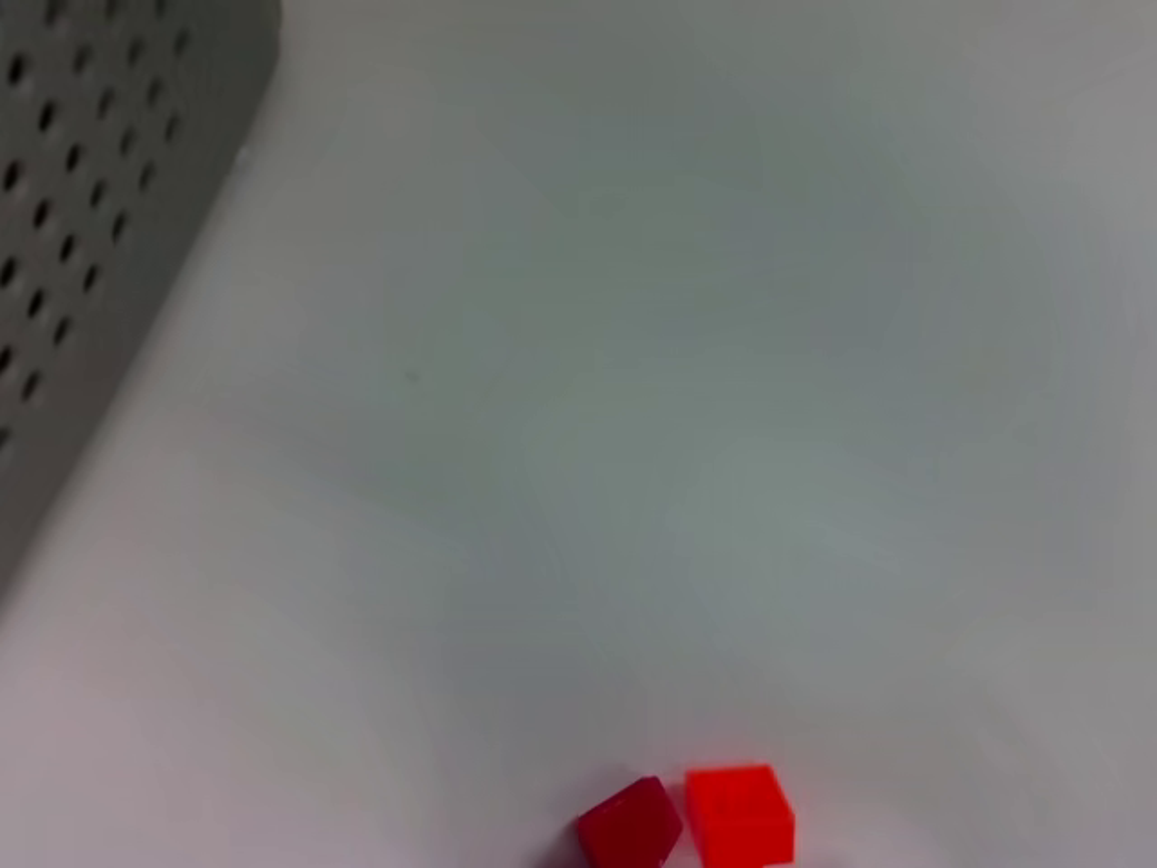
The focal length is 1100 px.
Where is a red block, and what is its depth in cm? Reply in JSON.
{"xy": [742, 814], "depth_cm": 18.5}
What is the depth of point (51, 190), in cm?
16.1
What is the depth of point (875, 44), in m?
0.250
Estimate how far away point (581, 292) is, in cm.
22.8
